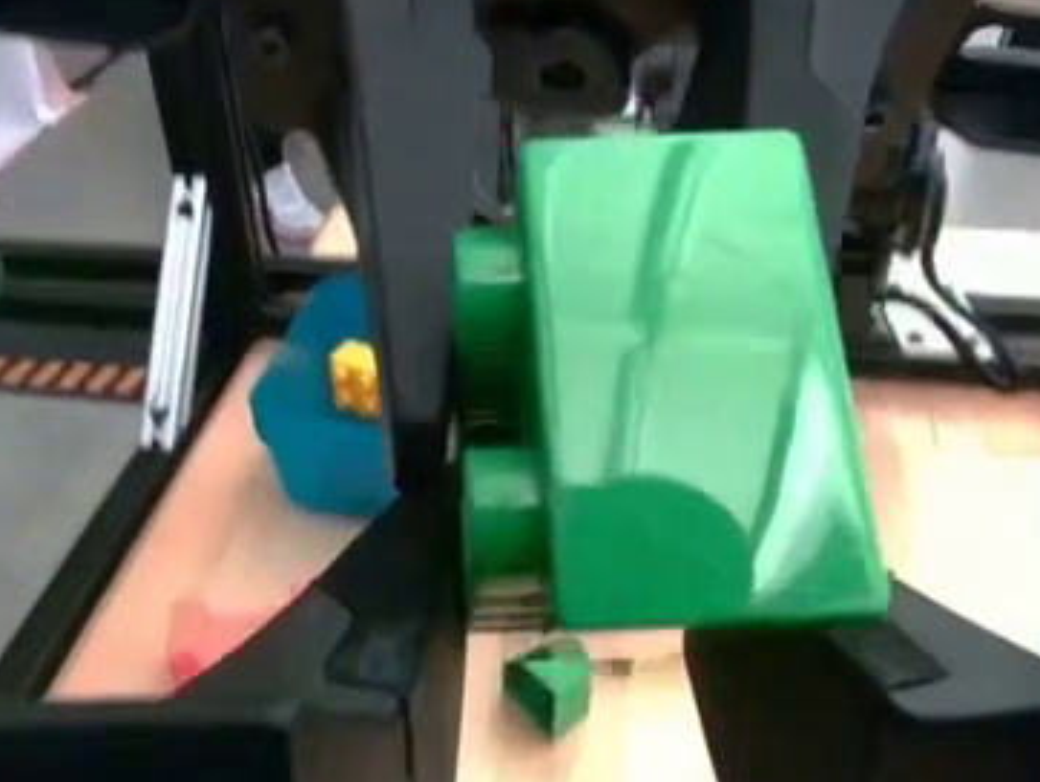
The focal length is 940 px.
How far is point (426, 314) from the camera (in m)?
0.095
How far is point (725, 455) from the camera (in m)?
0.066
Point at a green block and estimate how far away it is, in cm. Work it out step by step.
Pixel: (547, 685)
Edges: (534, 652), (572, 726)
Span in the image = √((572 - 534)² + (726 - 652)²) = 83 px
True span ≈ 3.2 cm
Depth = focal length × true span / span in the image = 940 × 3.2 / 83 = 36.2 cm
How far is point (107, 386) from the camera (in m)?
0.551
